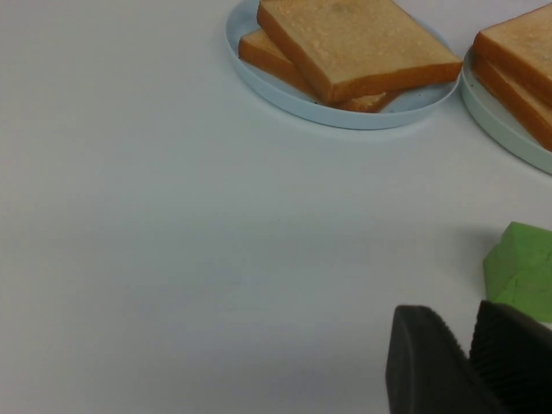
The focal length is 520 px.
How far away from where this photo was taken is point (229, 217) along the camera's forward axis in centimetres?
28.8

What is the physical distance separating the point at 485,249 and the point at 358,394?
5.10 inches

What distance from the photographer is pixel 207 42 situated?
41.1cm

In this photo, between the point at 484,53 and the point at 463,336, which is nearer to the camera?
the point at 463,336

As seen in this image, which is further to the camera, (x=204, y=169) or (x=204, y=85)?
(x=204, y=85)

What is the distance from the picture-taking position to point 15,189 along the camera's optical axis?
273mm

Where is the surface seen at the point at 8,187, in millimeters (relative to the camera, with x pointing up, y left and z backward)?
(10, 143, -273)

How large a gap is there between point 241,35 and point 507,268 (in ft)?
0.848

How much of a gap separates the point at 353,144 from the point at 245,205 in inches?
3.93

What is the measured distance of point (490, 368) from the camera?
0.108 metres

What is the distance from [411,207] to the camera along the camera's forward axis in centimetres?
32.3

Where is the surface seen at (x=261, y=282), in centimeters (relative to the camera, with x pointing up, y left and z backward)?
(-3.8, 0.7, -26.3)

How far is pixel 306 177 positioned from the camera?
12.74 inches

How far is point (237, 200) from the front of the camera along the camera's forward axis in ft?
0.978

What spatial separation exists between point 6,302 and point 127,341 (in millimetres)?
58

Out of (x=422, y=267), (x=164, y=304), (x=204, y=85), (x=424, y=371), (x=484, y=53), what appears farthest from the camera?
(x=484, y=53)

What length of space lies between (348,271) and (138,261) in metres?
0.110

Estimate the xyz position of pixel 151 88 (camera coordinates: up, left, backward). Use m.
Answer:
(0.081, 0.086, -0.356)

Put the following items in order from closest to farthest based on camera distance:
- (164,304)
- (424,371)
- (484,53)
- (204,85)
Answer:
(424,371), (164,304), (204,85), (484,53)

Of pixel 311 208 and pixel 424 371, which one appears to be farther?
pixel 311 208

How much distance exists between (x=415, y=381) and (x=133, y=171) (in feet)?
0.785

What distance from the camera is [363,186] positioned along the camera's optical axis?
0.328 metres

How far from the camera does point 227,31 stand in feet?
1.278
